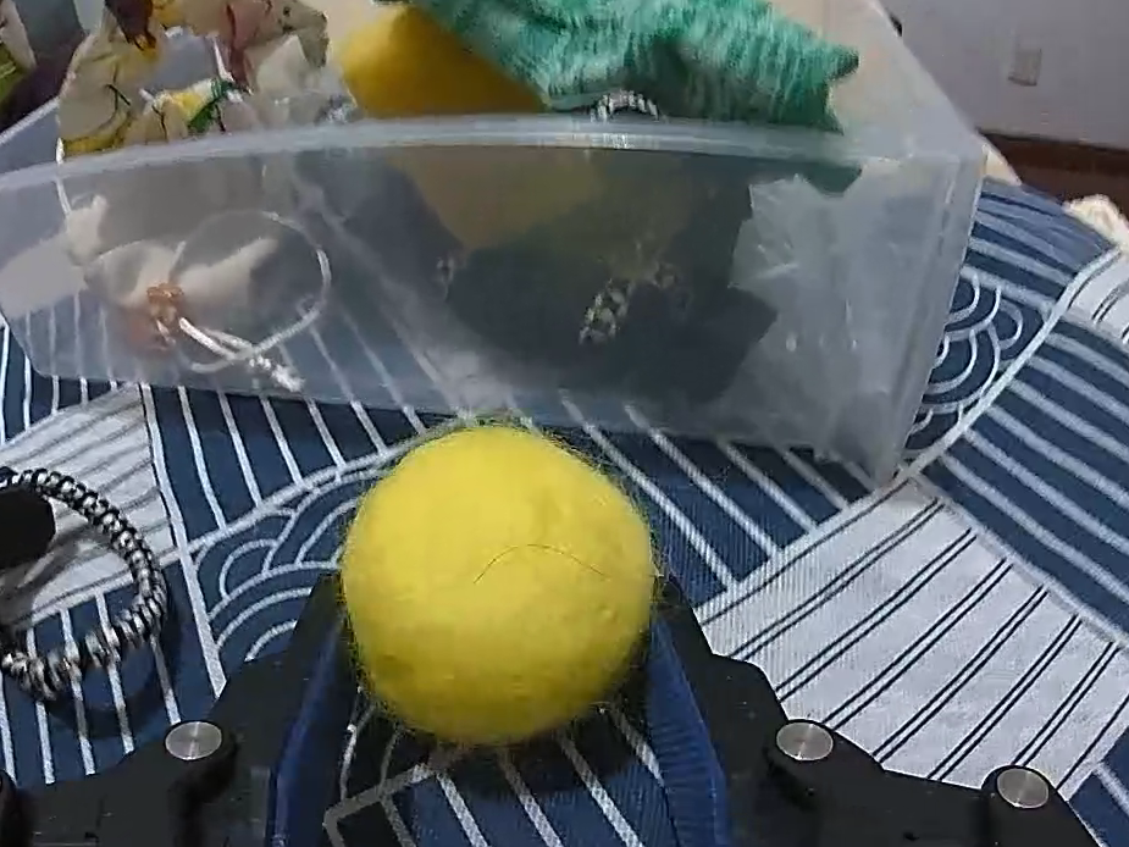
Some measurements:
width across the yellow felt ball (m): 0.043
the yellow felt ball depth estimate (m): 0.092
